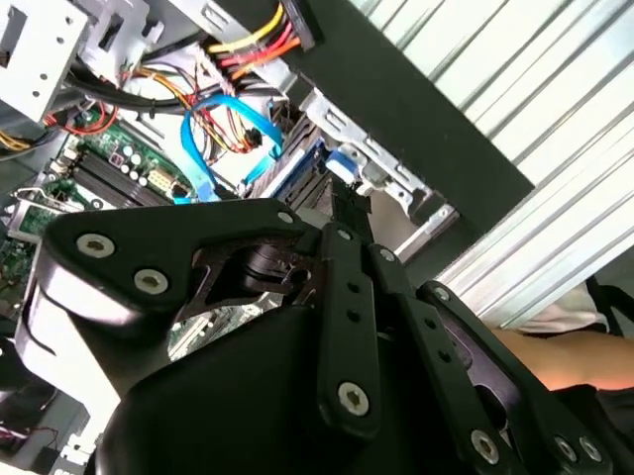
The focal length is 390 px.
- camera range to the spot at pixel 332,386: 6 centimeters
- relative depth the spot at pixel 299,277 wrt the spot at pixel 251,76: -16 centimeters
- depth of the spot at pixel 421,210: 21 centimeters
